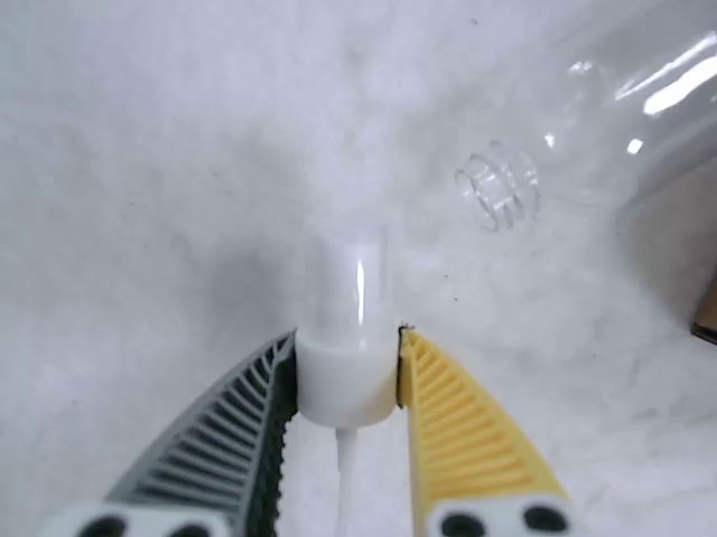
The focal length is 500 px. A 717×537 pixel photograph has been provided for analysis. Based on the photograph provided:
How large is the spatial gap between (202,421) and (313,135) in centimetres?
8.5

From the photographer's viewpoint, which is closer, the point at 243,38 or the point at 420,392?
the point at 420,392

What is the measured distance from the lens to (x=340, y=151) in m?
0.147

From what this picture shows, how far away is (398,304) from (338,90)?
0.214ft

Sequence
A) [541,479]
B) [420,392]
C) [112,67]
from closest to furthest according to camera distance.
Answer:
[541,479]
[420,392]
[112,67]

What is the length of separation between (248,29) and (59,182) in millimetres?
68

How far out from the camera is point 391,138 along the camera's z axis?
0.148 metres

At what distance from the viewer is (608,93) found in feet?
0.495

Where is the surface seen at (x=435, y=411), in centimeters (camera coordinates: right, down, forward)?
(1.5, 2.9, 10.4)

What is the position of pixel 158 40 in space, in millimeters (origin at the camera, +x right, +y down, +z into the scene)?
(-57, -64, 142)

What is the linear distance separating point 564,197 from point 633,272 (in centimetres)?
3.2

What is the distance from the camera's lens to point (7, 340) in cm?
14.2

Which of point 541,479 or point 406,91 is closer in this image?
point 541,479

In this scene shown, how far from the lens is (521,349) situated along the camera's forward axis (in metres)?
0.154

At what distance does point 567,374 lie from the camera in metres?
0.156

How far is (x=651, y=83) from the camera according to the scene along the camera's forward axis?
0.151 m

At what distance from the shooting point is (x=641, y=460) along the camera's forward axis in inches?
6.28

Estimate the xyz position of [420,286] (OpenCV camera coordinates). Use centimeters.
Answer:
(1.8, 0.5, 15.1)

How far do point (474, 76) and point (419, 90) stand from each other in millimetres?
17

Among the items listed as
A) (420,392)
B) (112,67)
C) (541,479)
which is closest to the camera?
(541,479)

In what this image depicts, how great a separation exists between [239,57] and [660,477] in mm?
182

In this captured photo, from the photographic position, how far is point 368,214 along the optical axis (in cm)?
14.9
